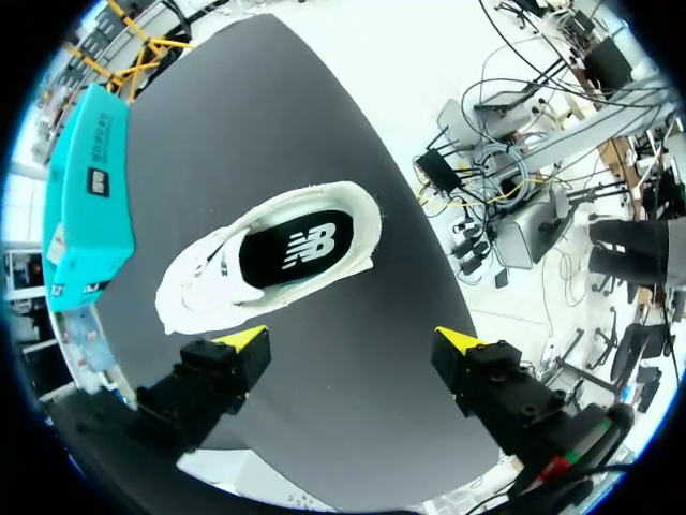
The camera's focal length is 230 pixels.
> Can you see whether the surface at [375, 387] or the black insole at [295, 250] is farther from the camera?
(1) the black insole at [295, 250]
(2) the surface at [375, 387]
2
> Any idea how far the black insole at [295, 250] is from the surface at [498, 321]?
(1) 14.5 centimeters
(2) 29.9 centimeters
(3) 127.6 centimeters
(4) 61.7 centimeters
3
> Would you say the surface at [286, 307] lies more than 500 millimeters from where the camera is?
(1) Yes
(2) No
2
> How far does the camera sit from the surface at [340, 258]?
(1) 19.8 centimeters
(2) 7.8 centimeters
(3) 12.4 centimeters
1
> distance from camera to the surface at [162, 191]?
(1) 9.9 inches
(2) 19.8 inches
1
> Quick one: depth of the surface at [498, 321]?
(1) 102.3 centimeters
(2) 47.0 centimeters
1
